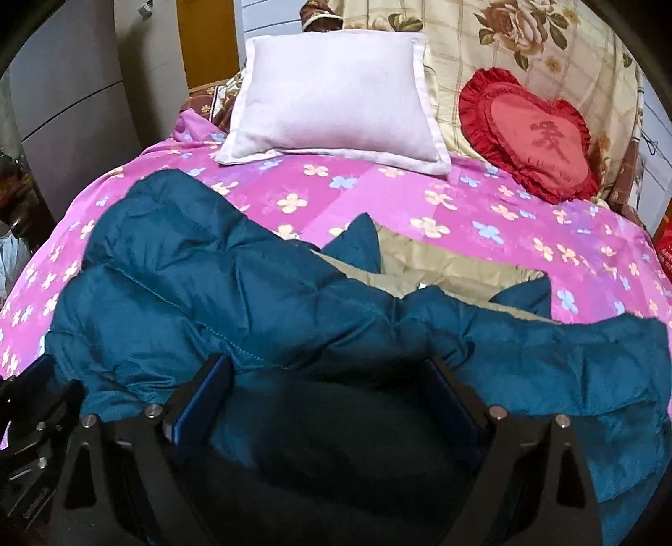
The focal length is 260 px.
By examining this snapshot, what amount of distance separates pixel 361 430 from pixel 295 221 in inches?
9.21

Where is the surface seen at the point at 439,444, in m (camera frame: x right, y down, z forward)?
(0.042, 0.058, 0.074)

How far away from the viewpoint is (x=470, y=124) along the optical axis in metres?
0.460

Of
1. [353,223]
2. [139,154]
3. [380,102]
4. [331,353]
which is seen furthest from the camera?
[139,154]

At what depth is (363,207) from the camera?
290 mm

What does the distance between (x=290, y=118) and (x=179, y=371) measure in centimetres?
42.2

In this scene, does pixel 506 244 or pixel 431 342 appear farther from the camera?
pixel 506 244

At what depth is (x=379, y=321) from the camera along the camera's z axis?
111mm

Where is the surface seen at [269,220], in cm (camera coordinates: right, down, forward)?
(-6.2, -7.5, 27.9)

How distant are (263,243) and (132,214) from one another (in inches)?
3.59

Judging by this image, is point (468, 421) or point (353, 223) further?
point (353, 223)

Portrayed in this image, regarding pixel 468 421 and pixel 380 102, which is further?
pixel 380 102

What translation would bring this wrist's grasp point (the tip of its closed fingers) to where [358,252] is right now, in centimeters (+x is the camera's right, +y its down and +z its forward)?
(2.4, -6.2, 6.0)

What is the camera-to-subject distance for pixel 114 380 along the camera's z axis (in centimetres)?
9.2

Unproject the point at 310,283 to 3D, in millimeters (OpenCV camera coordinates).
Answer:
(-7, -2, 121)

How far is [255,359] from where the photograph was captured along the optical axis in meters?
0.110

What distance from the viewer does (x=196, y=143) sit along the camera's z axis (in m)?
0.479

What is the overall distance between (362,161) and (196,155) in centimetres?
35.6

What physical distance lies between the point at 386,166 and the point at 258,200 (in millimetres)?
209

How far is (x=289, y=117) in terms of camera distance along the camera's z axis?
368 mm

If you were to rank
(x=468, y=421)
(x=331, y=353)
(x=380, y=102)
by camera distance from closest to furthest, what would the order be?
(x=468, y=421) < (x=331, y=353) < (x=380, y=102)

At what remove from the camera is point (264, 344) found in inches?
4.24

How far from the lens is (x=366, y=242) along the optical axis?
19.5cm

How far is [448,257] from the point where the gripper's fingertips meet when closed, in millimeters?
150

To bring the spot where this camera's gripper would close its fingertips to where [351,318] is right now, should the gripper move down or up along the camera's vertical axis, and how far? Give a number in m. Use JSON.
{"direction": "up", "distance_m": 0.023}

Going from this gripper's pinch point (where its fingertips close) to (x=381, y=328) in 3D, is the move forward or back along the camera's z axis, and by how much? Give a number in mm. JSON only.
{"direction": "back", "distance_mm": 19}

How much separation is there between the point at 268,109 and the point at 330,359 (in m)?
0.448
